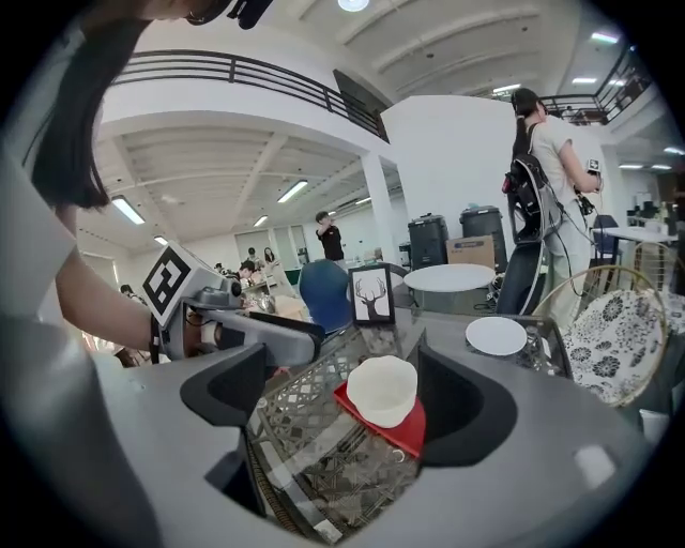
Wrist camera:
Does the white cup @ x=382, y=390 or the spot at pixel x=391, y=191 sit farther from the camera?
the spot at pixel x=391, y=191
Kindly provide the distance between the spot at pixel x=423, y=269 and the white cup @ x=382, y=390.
approximately 98 centimetres
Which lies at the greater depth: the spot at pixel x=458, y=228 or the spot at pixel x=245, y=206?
the spot at pixel x=245, y=206
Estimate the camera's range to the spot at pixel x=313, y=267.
approximately 133 centimetres
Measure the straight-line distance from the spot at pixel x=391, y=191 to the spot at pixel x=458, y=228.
approximately 307 centimetres
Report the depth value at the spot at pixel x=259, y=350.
approximately 8 centimetres
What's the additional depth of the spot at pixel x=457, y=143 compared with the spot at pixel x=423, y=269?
approximately 93 centimetres
